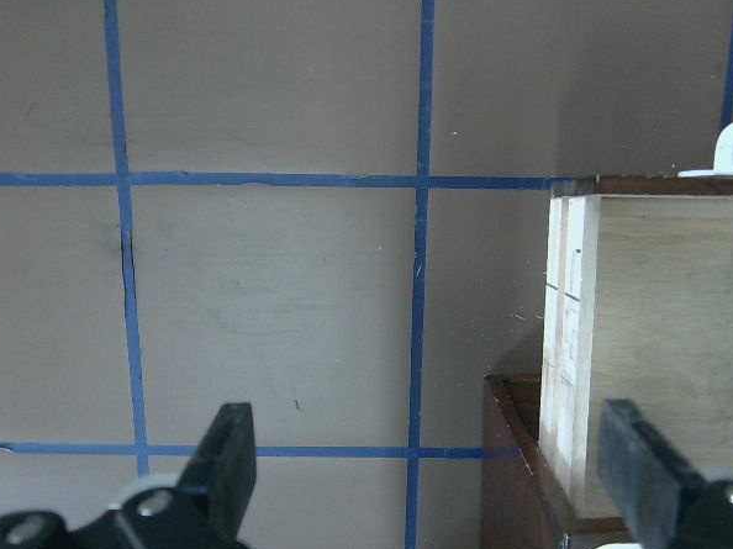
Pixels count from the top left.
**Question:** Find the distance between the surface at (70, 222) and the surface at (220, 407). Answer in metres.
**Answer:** around 0.194 metres

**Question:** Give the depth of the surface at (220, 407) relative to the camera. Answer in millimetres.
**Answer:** around 500 millimetres

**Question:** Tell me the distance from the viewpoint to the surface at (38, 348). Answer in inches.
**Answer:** around 19.4 inches

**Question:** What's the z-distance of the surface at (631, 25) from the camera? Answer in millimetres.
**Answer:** around 431 millimetres

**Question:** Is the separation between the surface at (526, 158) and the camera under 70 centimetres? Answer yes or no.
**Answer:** yes

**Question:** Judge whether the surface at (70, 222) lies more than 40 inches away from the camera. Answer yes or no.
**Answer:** no

